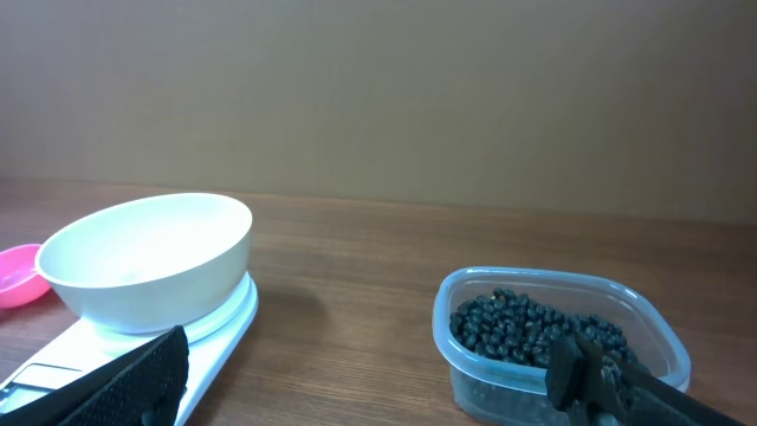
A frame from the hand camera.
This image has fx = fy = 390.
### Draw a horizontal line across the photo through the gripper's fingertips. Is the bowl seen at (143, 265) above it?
Yep

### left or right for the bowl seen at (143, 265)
Left

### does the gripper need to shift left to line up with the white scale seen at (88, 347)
Yep

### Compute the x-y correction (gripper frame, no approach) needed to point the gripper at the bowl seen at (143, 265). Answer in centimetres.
Left by 23.7 cm, down by 14.0 cm

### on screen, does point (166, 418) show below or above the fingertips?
Below

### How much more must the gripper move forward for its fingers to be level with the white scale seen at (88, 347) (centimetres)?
~16.8 cm

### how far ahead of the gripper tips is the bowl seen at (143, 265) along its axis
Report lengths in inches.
~10.1 in

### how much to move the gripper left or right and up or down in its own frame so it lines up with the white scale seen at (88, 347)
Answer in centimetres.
Left by 24.1 cm, down by 16.3 cm

